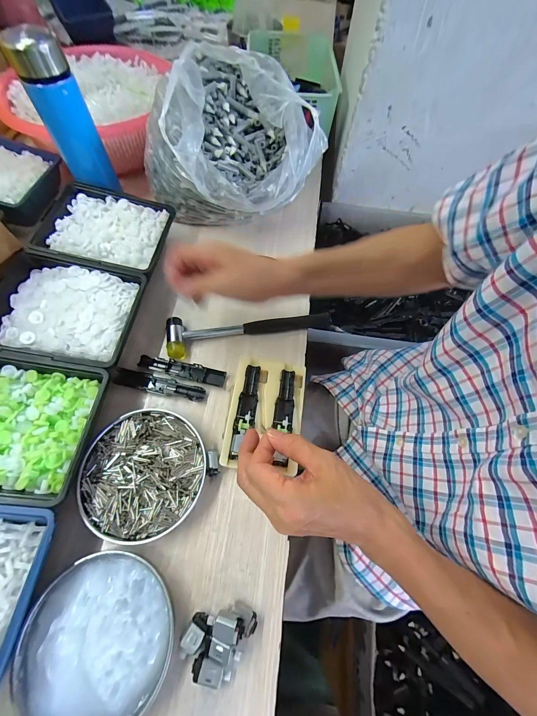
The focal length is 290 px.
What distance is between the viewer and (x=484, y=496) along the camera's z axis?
9.89 inches

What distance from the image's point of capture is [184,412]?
374 millimetres

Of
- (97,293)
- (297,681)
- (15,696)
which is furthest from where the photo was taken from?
(297,681)

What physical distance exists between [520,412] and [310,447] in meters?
0.17

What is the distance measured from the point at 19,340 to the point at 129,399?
0.14m

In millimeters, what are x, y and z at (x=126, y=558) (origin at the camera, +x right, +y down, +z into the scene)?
(-141, 199, 285)

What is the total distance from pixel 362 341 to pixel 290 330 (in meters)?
0.17

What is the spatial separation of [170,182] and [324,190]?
1.478 ft

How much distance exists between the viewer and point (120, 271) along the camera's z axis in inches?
15.46

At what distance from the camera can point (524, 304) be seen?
0.23 meters

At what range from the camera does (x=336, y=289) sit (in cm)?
35.2

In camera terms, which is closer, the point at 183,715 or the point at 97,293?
the point at 183,715

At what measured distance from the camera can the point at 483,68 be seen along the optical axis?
0.44 m

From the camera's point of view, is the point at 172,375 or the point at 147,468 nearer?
the point at 147,468

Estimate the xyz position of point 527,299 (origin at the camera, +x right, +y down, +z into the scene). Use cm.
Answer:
(21.0, -4.8, 23.1)

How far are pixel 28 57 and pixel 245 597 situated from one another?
655 millimetres

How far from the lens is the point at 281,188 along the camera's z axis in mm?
453

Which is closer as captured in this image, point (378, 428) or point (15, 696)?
point (15, 696)

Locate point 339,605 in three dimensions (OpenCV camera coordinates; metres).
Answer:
(0.097, 0.338, 0.391)

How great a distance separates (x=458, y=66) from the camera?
1.458 feet

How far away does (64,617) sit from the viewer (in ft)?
0.85

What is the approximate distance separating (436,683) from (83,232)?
3.216ft

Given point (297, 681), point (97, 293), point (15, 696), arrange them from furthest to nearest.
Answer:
point (297, 681) → point (97, 293) → point (15, 696)
